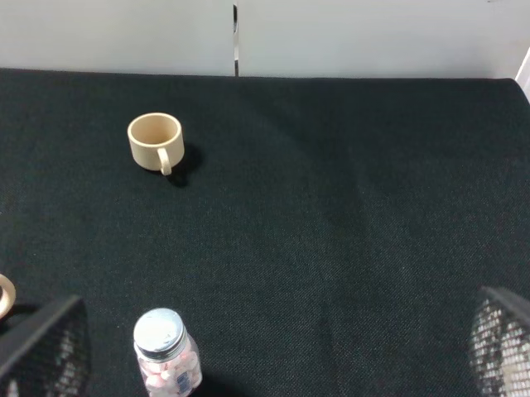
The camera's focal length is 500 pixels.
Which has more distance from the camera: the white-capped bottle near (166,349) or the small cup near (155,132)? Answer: small cup
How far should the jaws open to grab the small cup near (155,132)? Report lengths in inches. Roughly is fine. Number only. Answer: 2
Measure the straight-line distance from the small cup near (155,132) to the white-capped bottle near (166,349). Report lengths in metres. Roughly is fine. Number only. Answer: 0.30
